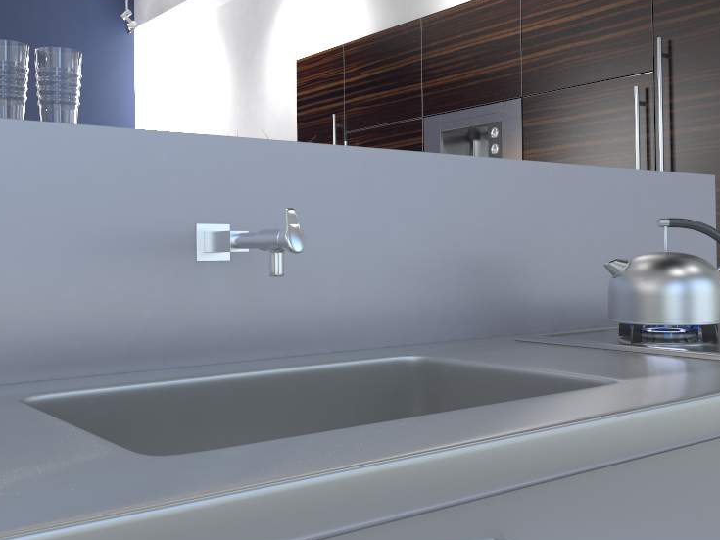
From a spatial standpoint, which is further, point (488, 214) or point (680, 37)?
point (680, 37)

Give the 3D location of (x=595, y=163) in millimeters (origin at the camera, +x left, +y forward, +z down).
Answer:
(-1129, 4130, -513)

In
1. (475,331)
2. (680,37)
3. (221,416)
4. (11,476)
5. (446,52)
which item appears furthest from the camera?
(446,52)

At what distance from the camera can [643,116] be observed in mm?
3905

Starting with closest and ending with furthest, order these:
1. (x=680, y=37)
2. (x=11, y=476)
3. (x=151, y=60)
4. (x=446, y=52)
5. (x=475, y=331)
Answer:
1. (x=11, y=476)
2. (x=475, y=331)
3. (x=680, y=37)
4. (x=446, y=52)
5. (x=151, y=60)

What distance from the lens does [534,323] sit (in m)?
1.96

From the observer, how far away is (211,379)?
1.37 meters

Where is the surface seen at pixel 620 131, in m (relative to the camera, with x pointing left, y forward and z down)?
(-1.22, 4.01, -0.64)

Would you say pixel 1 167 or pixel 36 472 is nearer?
pixel 36 472

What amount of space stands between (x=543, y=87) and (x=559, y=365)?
3219 millimetres

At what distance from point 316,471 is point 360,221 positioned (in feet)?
3.15

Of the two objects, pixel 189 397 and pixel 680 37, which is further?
pixel 680 37

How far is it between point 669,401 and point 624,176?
120 cm

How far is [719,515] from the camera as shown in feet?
3.77

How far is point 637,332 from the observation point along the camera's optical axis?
1624 millimetres

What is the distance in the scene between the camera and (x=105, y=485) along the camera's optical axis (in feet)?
2.34

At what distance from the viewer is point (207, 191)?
58.2 inches

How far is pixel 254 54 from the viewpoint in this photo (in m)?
6.86

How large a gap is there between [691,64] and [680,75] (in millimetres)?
68

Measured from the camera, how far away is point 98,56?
7835 millimetres

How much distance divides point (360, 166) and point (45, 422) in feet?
2.79

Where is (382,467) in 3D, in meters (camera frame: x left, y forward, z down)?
(-0.02, 0.78, 0.18)

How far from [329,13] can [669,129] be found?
2.96 metres
